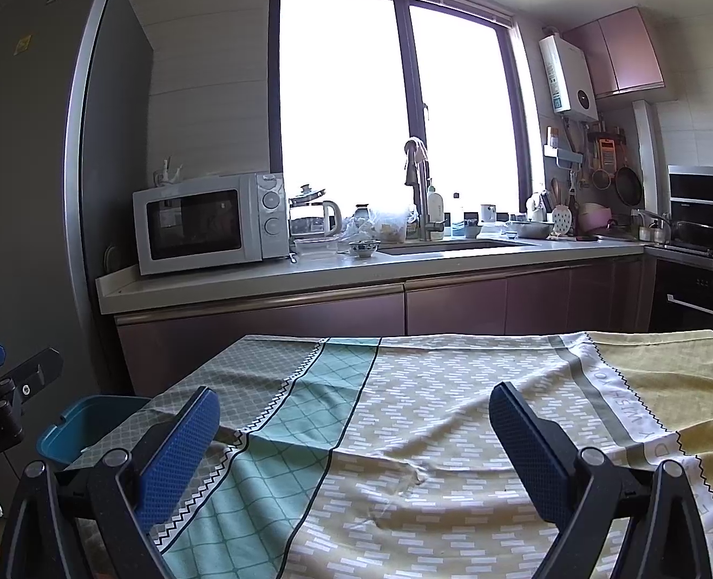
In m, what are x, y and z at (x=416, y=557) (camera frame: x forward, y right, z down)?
(0.160, 0.039, 0.171)

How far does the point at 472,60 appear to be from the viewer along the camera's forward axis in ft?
4.95

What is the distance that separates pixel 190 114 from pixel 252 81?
28.3cm

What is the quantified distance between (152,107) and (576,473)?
1.50 metres

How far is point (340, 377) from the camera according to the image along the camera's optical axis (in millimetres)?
422

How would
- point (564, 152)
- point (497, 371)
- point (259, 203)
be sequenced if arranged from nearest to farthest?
point (497, 371)
point (259, 203)
point (564, 152)

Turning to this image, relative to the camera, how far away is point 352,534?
0.600 ft

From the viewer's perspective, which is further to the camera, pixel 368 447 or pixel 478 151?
pixel 478 151

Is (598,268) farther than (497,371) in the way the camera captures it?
Yes

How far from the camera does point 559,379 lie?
0.35 m

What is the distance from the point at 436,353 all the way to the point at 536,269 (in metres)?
0.70

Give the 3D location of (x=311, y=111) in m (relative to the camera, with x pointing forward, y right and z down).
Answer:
(1.331, -0.199, -0.799)

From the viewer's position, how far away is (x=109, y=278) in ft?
2.13

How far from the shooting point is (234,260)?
875mm

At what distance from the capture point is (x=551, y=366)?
387mm

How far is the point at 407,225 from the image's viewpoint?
4.430ft

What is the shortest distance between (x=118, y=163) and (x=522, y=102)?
6.783 feet

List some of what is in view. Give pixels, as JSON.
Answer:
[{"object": "steel faucet", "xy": [421, 192]}, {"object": "tall bright window", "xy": [394, 106]}]
